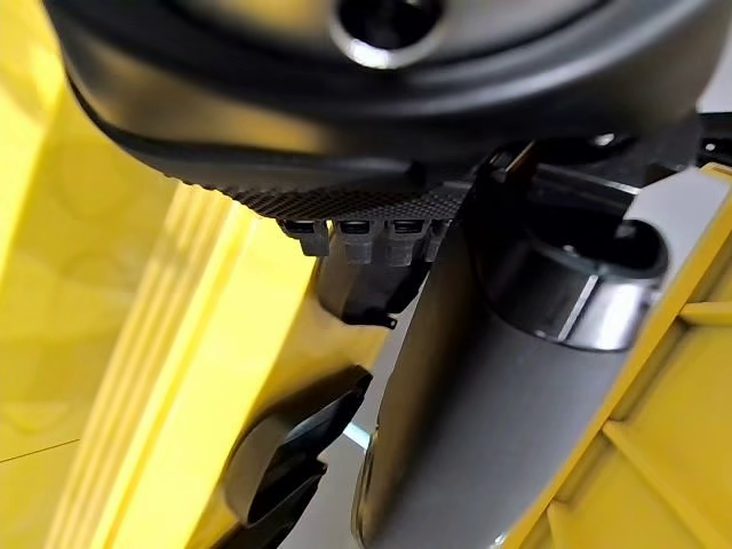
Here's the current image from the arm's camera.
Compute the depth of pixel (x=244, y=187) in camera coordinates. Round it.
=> 7 cm
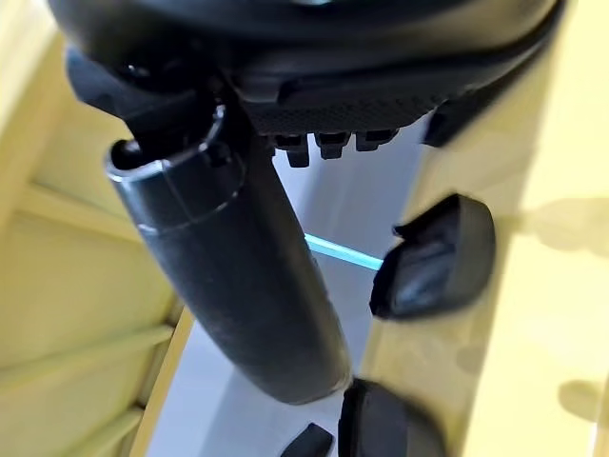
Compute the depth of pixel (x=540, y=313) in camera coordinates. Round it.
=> 26 cm
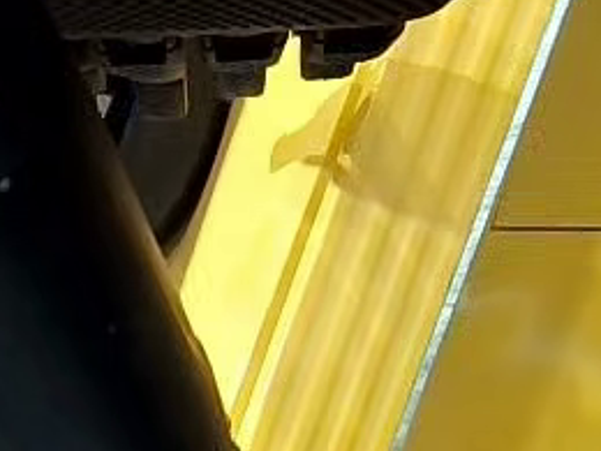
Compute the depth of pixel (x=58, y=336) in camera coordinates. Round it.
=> 6 cm
